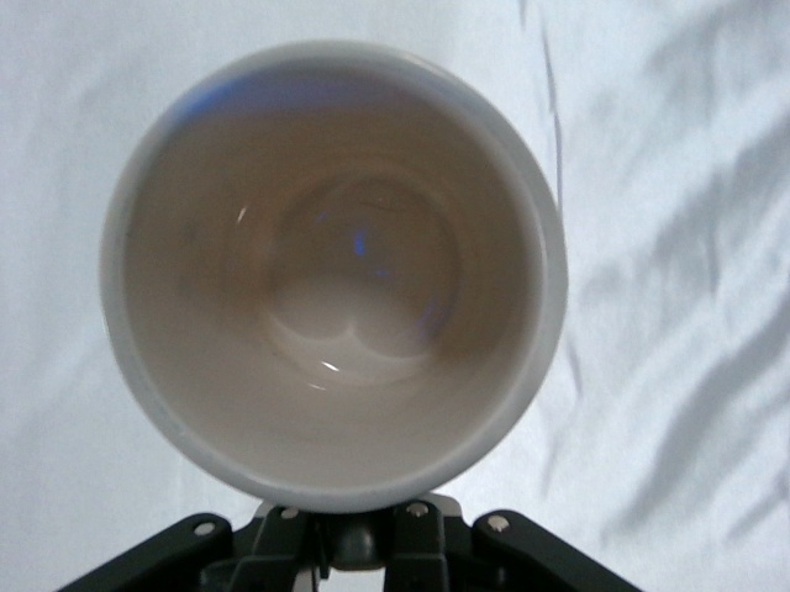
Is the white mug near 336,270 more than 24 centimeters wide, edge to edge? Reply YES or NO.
NO.
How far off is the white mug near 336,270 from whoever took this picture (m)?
Its depth is about 0.180 meters.
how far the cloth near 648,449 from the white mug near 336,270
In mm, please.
Estimated: 196 millimeters.
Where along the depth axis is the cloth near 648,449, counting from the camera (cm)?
Around 25.3 centimeters.
